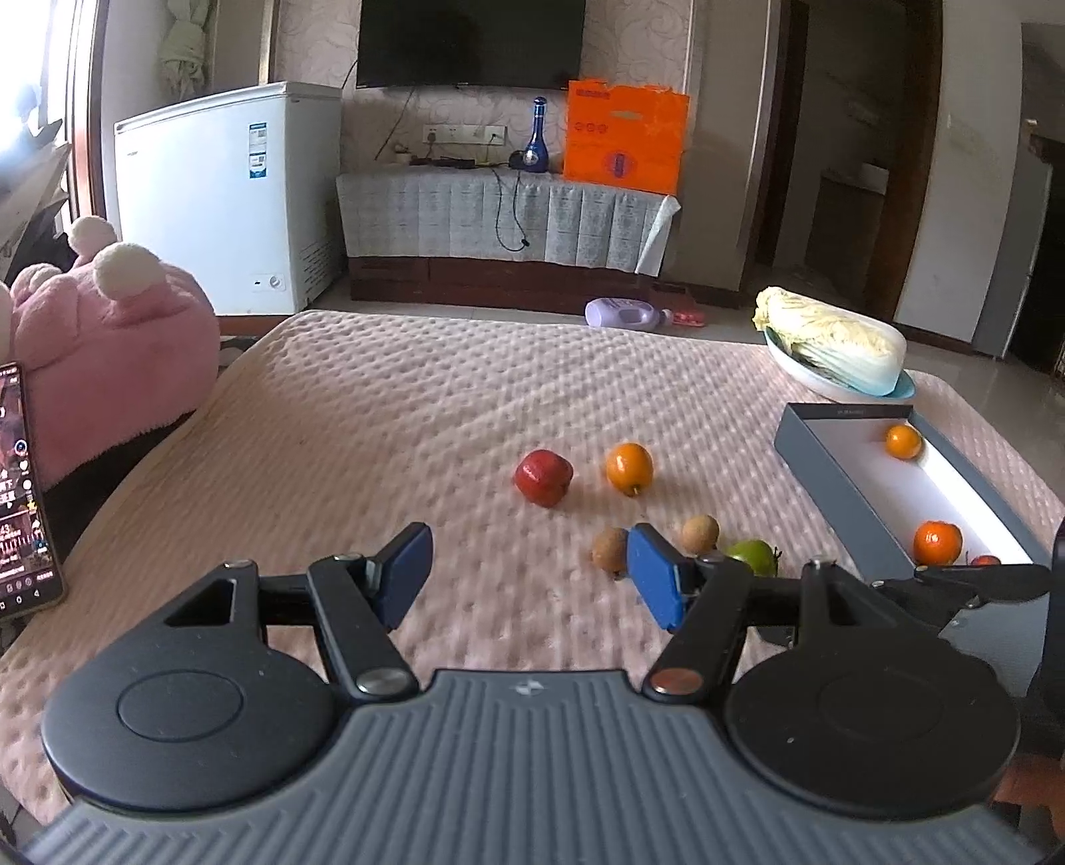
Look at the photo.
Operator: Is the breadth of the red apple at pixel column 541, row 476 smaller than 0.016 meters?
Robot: No.
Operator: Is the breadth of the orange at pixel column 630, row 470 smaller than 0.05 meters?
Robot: Yes.
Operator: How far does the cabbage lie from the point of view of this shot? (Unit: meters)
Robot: 0.460
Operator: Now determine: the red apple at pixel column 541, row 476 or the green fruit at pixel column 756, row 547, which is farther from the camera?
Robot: red apple
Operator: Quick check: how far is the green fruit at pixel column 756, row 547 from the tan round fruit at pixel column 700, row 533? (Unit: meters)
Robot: 0.036
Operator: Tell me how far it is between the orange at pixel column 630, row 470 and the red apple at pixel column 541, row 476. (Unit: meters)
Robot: 0.061
